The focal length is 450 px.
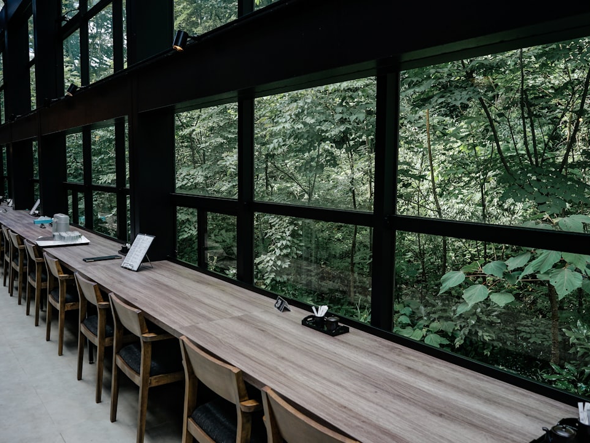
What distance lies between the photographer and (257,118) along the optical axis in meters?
3.33

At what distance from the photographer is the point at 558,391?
1711mm

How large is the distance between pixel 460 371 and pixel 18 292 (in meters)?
5.08

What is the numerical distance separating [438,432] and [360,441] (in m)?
0.27

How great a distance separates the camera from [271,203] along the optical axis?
10.3 ft

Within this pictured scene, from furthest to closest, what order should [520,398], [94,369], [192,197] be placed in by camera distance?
[192,197]
[94,369]
[520,398]

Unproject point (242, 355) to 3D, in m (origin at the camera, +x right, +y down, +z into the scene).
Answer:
(-0.24, 0.61, 2.03)

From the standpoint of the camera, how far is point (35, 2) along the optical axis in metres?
6.86

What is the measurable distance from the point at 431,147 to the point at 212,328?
1.48m

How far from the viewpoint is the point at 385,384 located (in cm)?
180

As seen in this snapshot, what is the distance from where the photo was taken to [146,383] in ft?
7.75

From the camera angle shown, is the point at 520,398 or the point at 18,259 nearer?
the point at 520,398

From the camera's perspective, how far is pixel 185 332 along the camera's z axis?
231 cm

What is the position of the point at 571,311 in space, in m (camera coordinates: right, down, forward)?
(1.08, 0.35, 1.79)

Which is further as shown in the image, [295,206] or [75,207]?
[75,207]

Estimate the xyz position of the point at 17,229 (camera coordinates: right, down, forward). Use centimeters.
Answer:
(-376, 11, 596)

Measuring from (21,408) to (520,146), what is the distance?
10.3ft

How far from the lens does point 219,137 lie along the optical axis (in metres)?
3.79

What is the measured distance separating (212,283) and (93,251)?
193 centimetres

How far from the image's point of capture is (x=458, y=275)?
217 cm

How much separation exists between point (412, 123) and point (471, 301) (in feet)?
3.04

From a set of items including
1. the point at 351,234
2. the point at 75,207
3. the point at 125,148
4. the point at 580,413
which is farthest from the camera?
the point at 75,207

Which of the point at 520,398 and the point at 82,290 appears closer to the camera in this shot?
the point at 520,398
